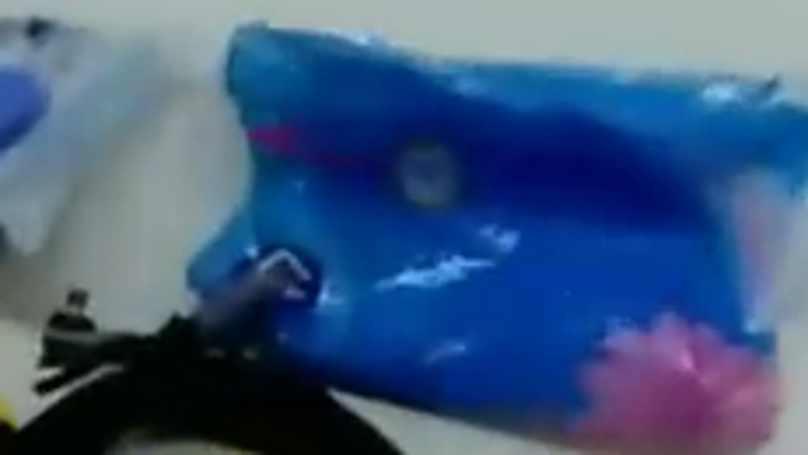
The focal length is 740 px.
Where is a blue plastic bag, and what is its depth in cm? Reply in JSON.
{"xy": [540, 250], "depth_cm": 15.4}
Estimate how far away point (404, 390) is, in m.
0.149
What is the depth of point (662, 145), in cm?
14.4
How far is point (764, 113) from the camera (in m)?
0.134
